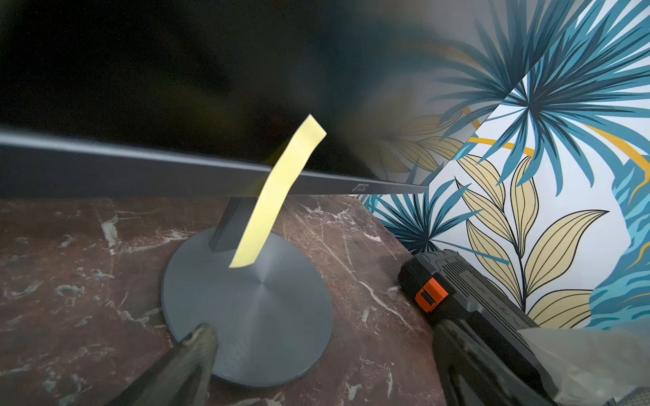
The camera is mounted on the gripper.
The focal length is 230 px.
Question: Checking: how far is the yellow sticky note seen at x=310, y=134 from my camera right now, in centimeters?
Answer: 10.7 cm

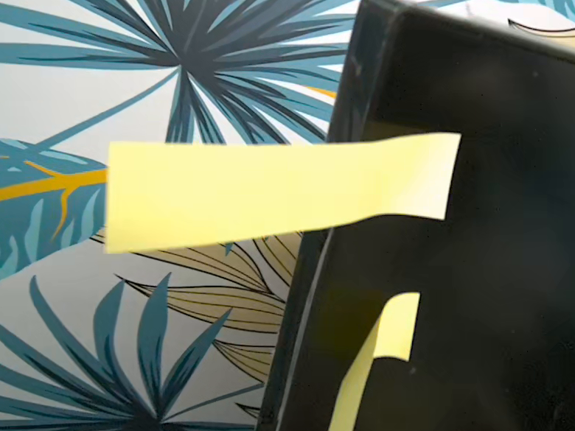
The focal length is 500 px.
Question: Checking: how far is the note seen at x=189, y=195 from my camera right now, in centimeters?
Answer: 8.1 cm

